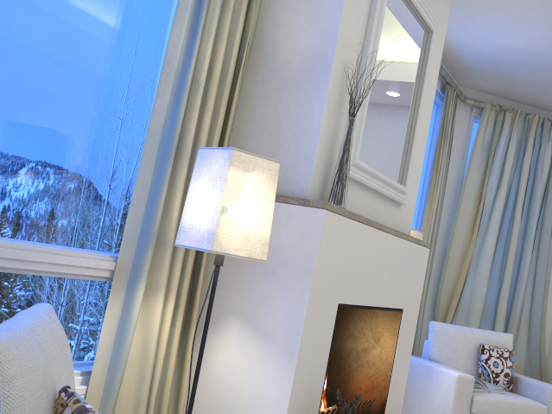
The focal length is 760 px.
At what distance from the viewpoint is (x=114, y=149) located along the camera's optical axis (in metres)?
2.52

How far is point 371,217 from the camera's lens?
3.41m

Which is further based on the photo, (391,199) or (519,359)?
(519,359)

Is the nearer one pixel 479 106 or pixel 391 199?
pixel 391 199

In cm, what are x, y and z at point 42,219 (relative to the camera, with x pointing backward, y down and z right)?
(-228, 4, -68)

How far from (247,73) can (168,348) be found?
3.55 feet

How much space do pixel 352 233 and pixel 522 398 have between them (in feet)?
7.27

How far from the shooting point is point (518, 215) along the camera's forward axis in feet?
19.3

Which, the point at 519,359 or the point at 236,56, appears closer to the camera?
the point at 236,56

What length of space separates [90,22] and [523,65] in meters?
3.57

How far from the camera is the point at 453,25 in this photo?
4619mm

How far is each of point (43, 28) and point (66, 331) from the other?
89cm

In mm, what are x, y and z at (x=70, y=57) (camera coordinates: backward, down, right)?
(-2288, -438, -601)

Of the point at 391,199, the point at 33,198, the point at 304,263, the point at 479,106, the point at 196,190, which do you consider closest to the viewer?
the point at 33,198

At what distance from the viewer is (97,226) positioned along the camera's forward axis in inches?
98.2

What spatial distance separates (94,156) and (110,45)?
35cm

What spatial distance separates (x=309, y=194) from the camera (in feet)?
9.15

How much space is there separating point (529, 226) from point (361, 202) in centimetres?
313

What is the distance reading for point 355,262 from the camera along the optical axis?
3.02m

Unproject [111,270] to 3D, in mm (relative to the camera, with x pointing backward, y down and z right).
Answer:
(-2480, 202, -526)

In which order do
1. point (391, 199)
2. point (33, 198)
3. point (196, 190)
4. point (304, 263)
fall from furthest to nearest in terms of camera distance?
point (391, 199)
point (304, 263)
point (196, 190)
point (33, 198)

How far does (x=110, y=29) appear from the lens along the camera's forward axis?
95.4 inches

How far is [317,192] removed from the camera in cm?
285
